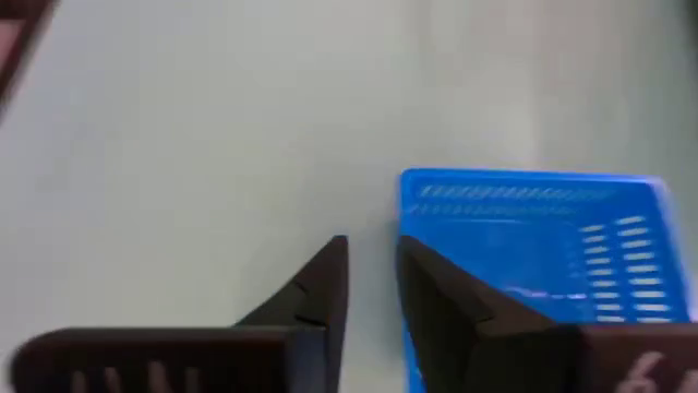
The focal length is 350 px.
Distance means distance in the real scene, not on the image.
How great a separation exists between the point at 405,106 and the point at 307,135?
7.3cm

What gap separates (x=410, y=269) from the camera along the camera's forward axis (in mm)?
92

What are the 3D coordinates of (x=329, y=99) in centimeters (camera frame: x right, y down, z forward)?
(-1.4, -6.6, 24.7)

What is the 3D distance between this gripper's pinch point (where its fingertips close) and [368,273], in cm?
11.2

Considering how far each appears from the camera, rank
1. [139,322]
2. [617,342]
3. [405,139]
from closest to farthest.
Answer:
[617,342] < [139,322] < [405,139]

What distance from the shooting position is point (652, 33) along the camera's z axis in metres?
0.304

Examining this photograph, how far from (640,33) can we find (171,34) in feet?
1.240

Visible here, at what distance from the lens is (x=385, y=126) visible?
9.71 inches

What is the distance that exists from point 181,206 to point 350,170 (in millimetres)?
106

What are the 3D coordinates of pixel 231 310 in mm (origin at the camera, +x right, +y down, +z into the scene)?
(-67, 65, 201)

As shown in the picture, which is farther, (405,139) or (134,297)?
(405,139)

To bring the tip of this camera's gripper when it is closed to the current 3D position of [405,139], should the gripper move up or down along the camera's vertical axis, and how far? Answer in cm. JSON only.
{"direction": "up", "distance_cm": 5.8}

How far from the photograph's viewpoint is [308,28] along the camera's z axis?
26.1 centimetres

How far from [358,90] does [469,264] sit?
14.0 centimetres

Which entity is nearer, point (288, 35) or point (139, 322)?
point (139, 322)

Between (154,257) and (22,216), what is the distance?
0.254 ft

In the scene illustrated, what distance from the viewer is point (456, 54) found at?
272mm

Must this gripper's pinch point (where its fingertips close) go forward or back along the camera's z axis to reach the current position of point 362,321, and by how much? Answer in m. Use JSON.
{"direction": "forward", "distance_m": 0.100}

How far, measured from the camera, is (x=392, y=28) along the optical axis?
27.1 cm

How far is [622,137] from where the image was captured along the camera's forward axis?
0.269 m

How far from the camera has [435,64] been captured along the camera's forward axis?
26.6cm

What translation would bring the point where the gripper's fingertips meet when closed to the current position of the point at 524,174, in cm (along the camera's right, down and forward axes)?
(8.3, -3.0, 8.1)

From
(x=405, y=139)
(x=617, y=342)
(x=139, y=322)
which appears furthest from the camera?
(x=405, y=139)

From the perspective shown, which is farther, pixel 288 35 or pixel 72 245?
pixel 288 35

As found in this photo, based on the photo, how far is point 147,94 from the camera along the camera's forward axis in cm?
23.1

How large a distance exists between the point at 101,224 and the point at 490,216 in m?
0.238

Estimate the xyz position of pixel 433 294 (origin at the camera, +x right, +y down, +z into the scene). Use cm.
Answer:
(1.8, 2.1, 7.8)
